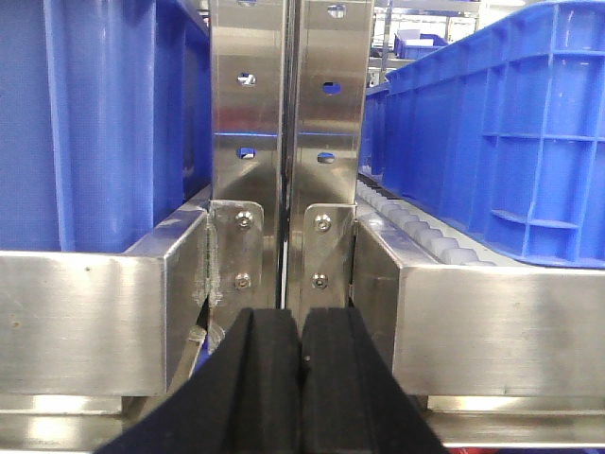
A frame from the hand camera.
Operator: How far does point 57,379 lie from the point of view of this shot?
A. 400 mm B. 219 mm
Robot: B. 219 mm
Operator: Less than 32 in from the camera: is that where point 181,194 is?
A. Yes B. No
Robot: A. Yes
